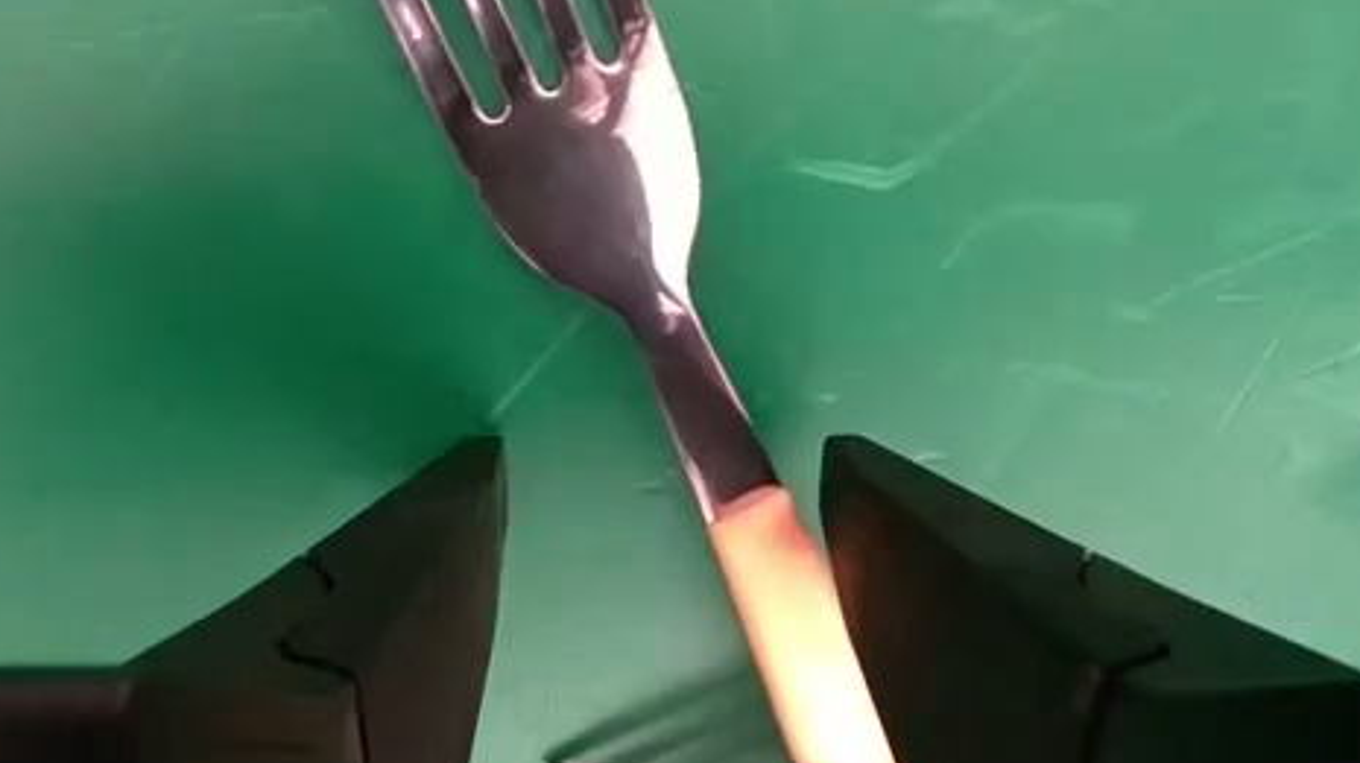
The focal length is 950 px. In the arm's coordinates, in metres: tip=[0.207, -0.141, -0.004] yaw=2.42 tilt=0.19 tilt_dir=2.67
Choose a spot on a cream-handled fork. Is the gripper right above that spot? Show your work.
Cream-handled fork: at (633, 217)
Going straight down, the gripper lands at: (648, 460)
Gap right in the image ≈ -0.002 m
Gap up in the image ≈ 0.029 m
Image right, in the arm's axes = (cos(yaw), sin(yaw)) = (cos(2.42), sin(2.42)) = (-0.751, 0.661)
Image up, in the arm's axes = (-sin(yaw), cos(yaw)) = (-0.661, -0.751)
Move = gap right × image right + gap up × image up = -0.002 × (-0.751, 0.661) + 0.029 × (-0.661, -0.751) = (-0.018, -0.023) m
Goal = tip + move = (0.207, -0.141) + (-0.018, -0.023) = (0.189, -0.164) m
Length of the move = √((-0.018)² + (-0.023)²) = 0.029 m
Lined up (within 0.02 m)? 0.029 ≥ 0.02, so no
